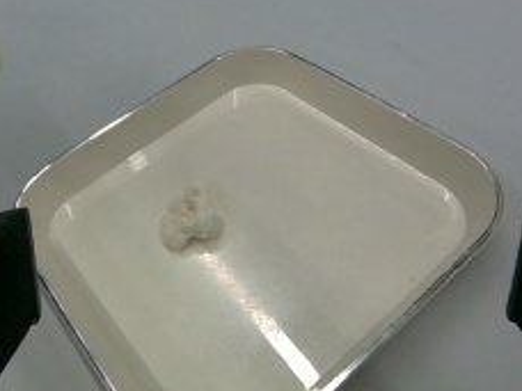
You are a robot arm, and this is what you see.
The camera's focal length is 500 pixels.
the loose white puff located at [191, 218]_width (centimeters): 2.4
